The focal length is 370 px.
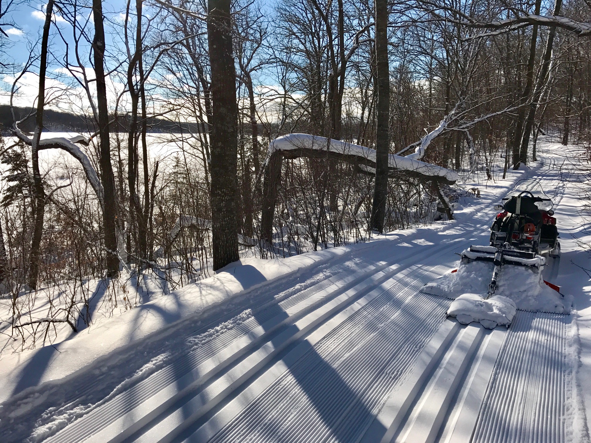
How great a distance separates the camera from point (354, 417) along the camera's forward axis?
2.30 meters

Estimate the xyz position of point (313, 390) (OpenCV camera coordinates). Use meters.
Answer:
(0.13, 1.17, 2.54)

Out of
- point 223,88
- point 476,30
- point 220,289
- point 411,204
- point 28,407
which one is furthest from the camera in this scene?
point 411,204

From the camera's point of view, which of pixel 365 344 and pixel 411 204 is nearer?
pixel 365 344

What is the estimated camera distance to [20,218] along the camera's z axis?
7.72 m

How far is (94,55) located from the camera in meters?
7.95

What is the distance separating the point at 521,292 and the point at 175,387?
3721 mm

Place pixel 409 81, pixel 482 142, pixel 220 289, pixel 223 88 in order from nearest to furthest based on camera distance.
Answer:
pixel 220 289 → pixel 223 88 → pixel 409 81 → pixel 482 142

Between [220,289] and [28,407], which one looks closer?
[28,407]

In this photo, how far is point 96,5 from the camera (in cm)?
768

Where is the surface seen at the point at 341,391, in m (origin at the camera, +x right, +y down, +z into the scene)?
(0.32, 1.18, 2.55)

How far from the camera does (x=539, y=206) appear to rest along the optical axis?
20.7ft

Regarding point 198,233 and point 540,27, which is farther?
point 540,27

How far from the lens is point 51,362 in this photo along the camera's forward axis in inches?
102

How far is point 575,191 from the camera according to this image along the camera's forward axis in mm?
13867

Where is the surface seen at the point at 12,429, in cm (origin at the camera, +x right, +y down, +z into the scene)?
(-159, 117, 207)

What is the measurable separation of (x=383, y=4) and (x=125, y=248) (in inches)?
305

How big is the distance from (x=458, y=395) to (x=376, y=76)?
45.5 ft

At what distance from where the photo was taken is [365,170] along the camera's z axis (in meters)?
9.88

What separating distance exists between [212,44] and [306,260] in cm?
327

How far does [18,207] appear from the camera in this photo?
776 centimetres

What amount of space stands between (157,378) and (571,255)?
6.34 m

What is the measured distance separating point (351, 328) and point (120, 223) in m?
7.48
